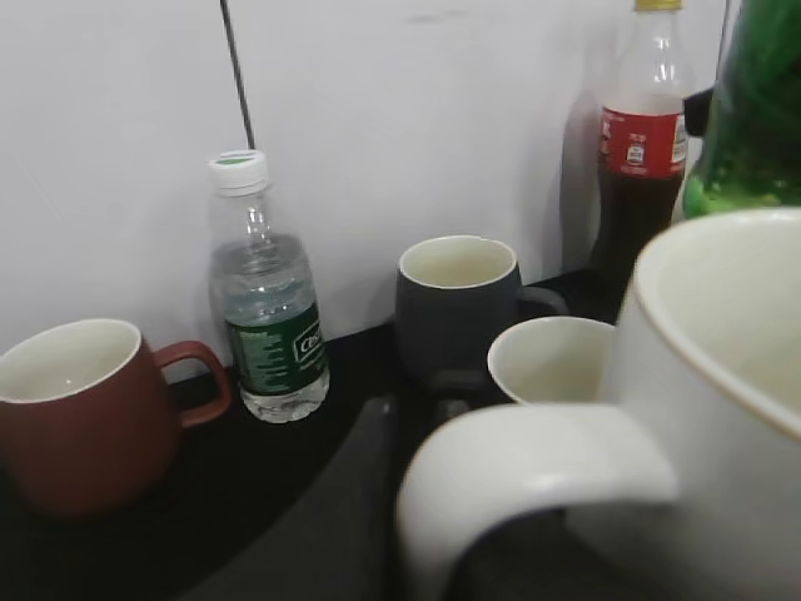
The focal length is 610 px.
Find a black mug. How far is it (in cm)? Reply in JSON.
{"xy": [457, 307], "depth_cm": 38.3}
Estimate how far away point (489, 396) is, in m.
0.302
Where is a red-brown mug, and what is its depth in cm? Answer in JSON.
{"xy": [69, 413], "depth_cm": 30.8}
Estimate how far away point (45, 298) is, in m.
0.390
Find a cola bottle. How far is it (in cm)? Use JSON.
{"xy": [637, 150], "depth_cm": 44.6}
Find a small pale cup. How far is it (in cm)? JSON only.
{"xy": [551, 356], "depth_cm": 33.3}
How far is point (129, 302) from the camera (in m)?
0.411
